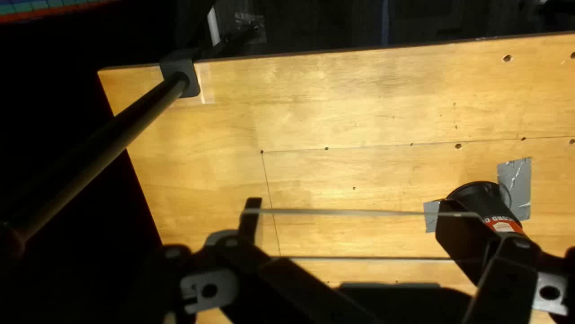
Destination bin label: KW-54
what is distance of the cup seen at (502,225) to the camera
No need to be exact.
Looks like 46 centimetres.
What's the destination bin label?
The destination bin label is KW-54.
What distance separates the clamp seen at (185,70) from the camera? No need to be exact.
46 centimetres.
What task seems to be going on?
Possibly reaching for the black cylindrical object
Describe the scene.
A light wooden board with small holes and thin dark lines fills much of the view, surrounded by dark areas. A black pole is attached at its upper left edge, and a black cylindrical object with a red and white label sits at the right near pieces of grey tape. Black gripper parts appear along the bottom.
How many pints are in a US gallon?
8 pints
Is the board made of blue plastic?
No, it looks like light wood.
